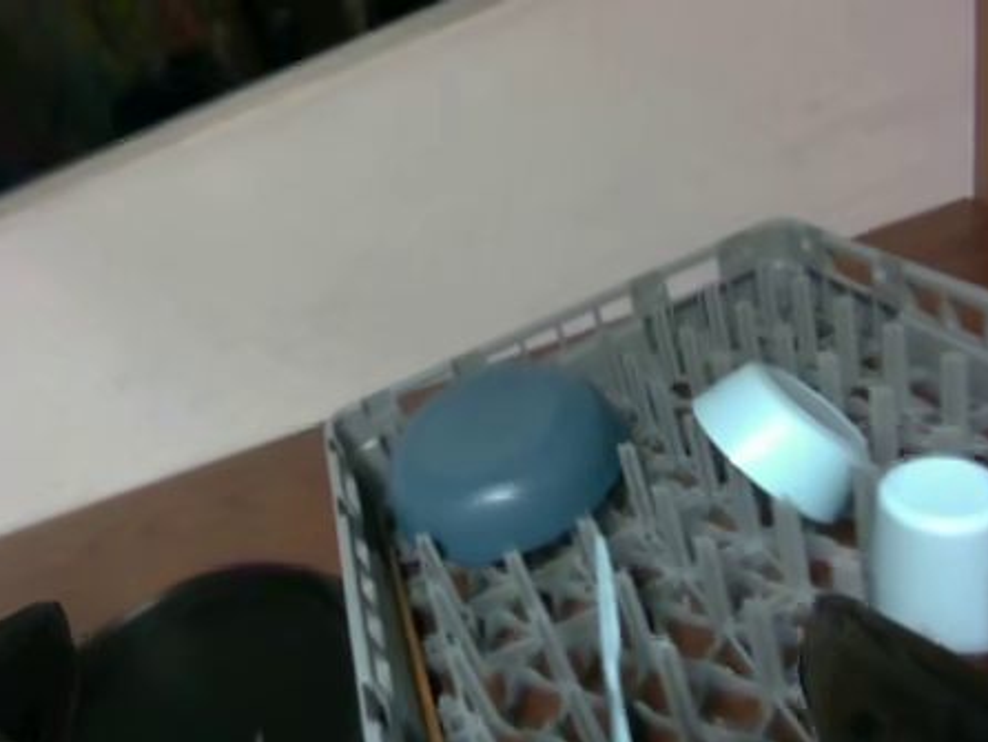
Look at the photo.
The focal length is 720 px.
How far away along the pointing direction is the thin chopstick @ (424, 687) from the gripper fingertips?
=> 29.8 centimeters.
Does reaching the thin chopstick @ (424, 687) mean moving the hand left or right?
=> Left.
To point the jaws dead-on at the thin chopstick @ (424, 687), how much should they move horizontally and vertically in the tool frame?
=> 1.1 centimeters left / 32.1 centimeters down.
